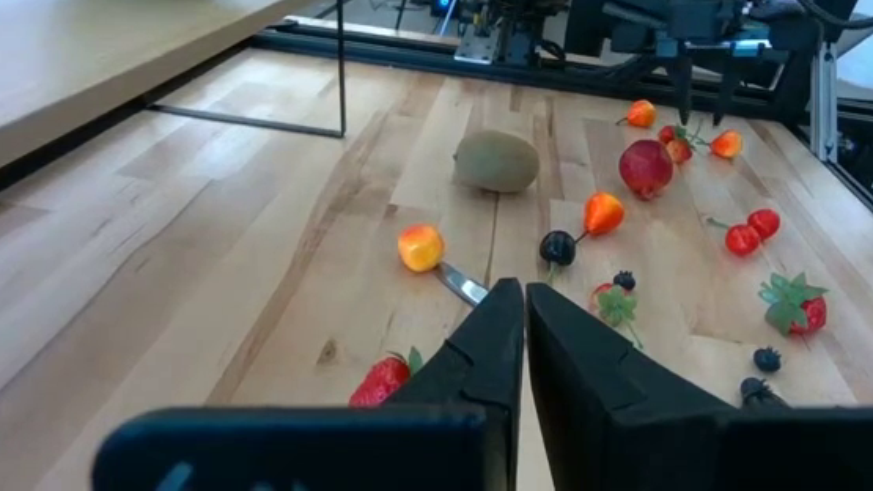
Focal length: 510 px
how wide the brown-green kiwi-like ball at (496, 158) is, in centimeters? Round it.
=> Approximately 7 centimeters.
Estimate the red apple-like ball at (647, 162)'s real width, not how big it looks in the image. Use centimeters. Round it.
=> Approximately 5 centimeters.
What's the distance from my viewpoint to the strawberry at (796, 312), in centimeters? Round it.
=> Approximately 33 centimeters.
